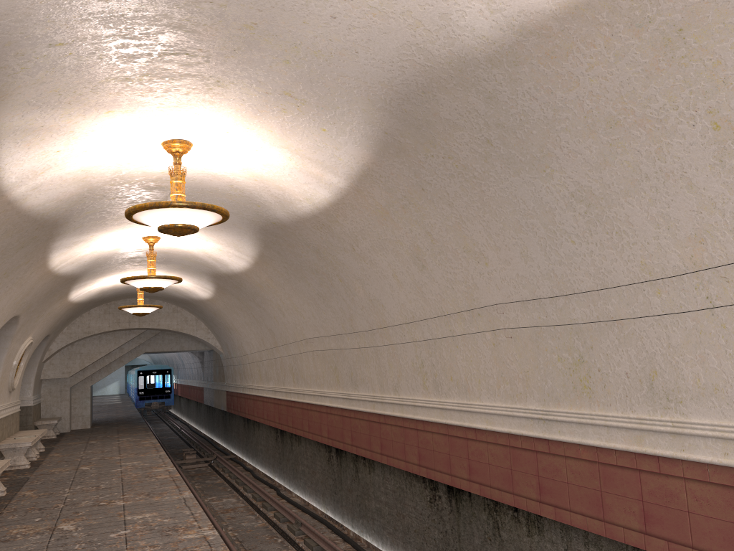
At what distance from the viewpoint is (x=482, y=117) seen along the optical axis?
14.8 feet

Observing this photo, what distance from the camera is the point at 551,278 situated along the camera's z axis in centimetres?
507

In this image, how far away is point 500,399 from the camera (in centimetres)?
613

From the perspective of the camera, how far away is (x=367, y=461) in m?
9.66

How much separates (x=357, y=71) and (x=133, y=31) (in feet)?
5.07

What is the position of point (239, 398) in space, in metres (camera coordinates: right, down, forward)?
(-3.78, 3.65, 18.89)

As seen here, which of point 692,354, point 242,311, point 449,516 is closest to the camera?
point 692,354

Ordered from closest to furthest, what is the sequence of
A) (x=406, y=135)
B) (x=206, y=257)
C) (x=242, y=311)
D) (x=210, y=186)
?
(x=406, y=135) < (x=210, y=186) < (x=206, y=257) < (x=242, y=311)

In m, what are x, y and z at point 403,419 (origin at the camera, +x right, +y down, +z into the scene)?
(0.47, 1.86, 8.22)

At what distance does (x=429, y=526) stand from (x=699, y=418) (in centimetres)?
452

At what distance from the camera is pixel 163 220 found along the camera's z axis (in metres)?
6.11

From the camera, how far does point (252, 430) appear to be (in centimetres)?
1763

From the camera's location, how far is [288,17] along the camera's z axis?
4176 millimetres

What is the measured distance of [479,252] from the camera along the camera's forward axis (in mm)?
5759

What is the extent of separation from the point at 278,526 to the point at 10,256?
6272 millimetres

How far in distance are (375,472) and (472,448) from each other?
3.08 m

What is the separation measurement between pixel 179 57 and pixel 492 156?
2.42 meters

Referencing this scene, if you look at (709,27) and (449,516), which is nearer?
(709,27)

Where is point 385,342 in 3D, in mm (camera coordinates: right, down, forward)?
(244, 893, 8473)

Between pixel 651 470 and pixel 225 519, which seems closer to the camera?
pixel 651 470

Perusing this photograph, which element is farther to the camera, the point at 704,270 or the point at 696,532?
the point at 696,532

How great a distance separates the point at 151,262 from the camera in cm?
1079

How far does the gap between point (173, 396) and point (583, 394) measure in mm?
35464
